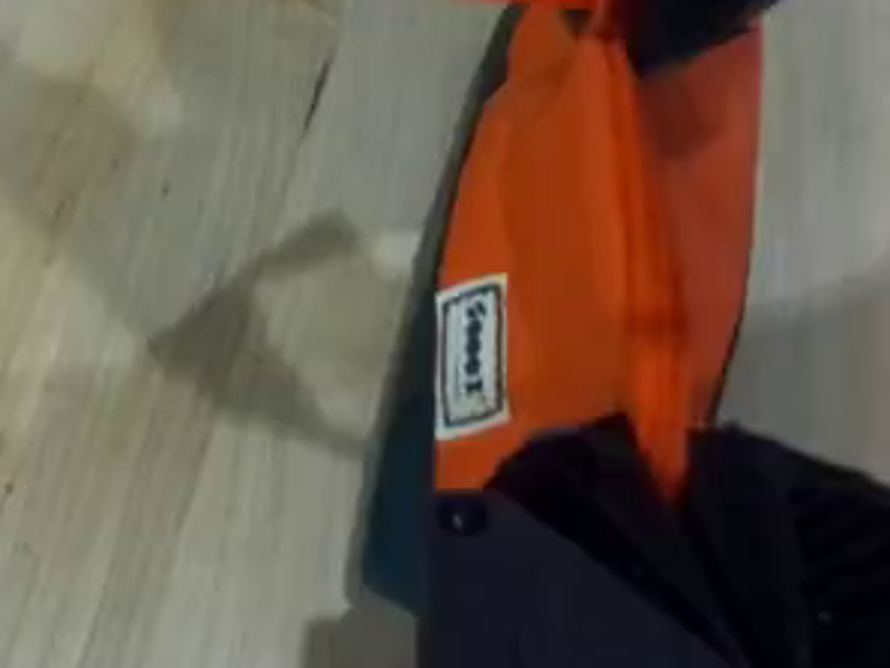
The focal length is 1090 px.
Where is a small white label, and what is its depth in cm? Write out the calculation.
Location: (474, 399)
Endpoints: (471, 283), (471, 432)
Span in the image = 432 - 283 = 149 px
Physical span: about 3.3 cm
Distance from the camera = focal length * physical span / span in the image = 1090 * 3.3 / 149 = 24.1 cm
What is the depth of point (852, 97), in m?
0.372
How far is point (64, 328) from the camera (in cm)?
29.7
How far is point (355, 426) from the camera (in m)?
0.297
